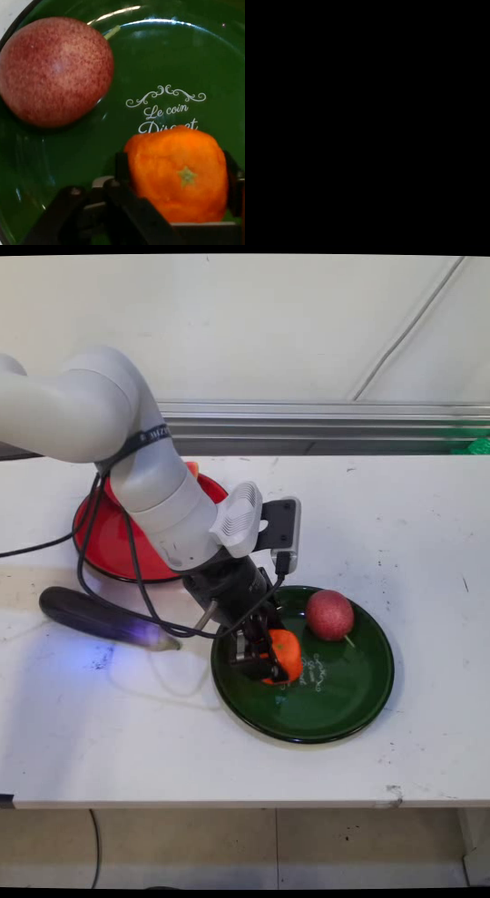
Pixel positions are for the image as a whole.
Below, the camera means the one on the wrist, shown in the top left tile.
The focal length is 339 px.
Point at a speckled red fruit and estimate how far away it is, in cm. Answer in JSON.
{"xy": [55, 70], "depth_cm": 17.2}
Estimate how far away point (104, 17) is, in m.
0.237
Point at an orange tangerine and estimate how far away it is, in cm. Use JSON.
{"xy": [177, 172], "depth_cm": 15.7}
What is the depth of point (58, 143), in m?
0.222
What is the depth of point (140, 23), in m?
0.239
